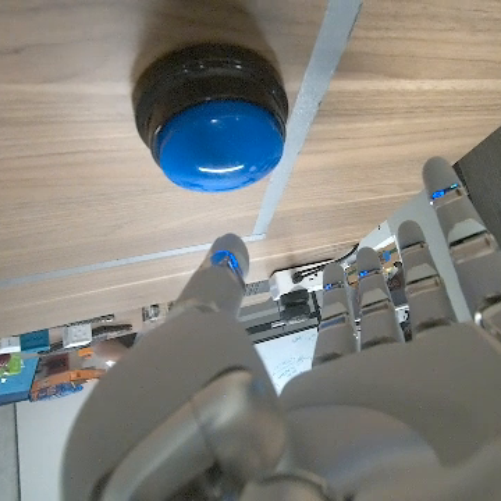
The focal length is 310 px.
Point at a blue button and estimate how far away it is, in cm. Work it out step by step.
Position in the image: (220, 141)
Edges: (159, 159), (280, 132)
Span in pixels = √((280 - 159)² + (159 - 132)²) = 124 px
Physical span ≈ 6.6 cm
Distance from the camera = focal length × physical span / span in pixels = 310 × 6.6 / 124 = 16.5 cm
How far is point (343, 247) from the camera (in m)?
0.59
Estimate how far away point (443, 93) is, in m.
0.23
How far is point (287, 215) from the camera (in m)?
0.38
